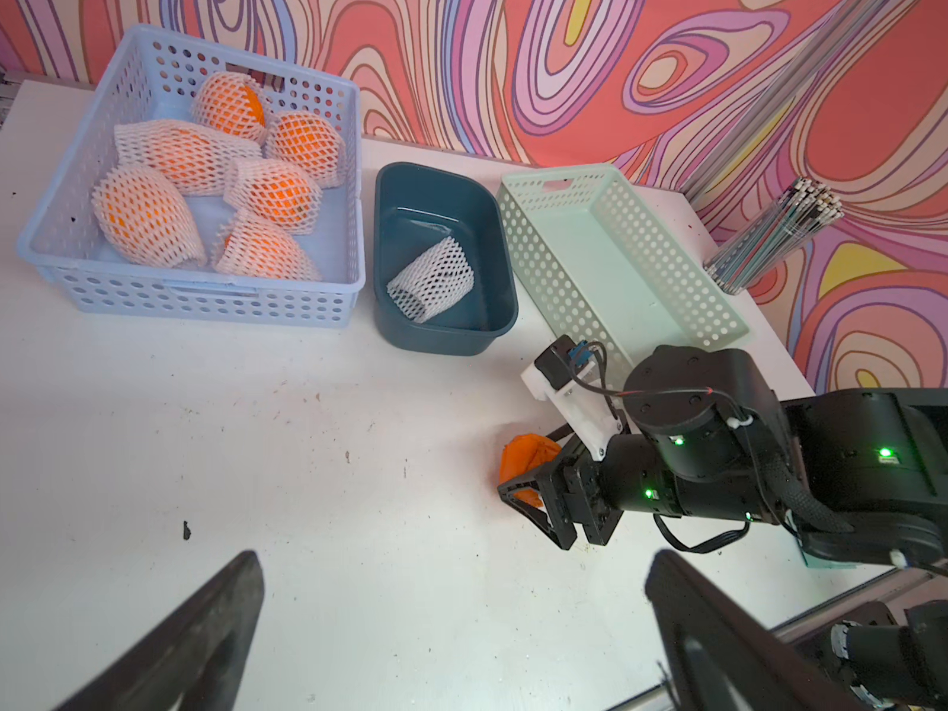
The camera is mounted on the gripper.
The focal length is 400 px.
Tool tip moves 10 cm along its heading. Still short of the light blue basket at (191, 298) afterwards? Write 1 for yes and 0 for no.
1
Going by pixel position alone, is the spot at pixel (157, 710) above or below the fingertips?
below
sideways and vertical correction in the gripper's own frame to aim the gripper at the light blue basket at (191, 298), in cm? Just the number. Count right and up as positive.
(-23.8, -3.6)
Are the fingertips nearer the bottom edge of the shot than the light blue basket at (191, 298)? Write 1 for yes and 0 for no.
1
